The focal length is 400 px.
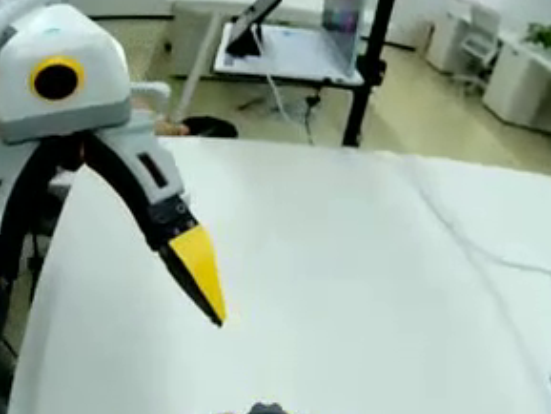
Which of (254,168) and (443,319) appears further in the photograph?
(254,168)

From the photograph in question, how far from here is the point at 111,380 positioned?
314 millimetres

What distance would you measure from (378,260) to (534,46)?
4.243 metres

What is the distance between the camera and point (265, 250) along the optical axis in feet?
1.571

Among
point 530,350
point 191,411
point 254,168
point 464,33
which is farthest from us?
point 464,33

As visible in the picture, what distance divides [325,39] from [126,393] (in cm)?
82.3

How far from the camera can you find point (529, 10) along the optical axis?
415.3cm

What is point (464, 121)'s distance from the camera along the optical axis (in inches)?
124.30

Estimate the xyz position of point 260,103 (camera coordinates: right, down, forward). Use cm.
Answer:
(-9.4, -66.4, 255.2)

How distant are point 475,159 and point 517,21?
10.623 feet

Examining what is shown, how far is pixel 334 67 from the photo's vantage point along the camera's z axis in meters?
0.742

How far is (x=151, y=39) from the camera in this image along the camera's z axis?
3.371m

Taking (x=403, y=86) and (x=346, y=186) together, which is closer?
(x=346, y=186)

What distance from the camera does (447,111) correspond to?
3.256 meters

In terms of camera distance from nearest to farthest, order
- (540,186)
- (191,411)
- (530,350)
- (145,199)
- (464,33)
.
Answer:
(145,199), (191,411), (530,350), (540,186), (464,33)

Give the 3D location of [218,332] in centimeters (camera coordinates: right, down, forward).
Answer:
(-5.5, 12.2, 37.8)

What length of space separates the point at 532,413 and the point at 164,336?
1.358ft

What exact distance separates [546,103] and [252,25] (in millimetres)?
3837

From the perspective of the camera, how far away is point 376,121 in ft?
8.983

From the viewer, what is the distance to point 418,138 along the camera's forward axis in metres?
2.650

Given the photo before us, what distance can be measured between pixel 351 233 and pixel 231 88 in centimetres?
233.6

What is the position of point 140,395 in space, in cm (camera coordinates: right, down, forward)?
(-11.6, 16.3, 30.8)

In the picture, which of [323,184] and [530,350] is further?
[323,184]
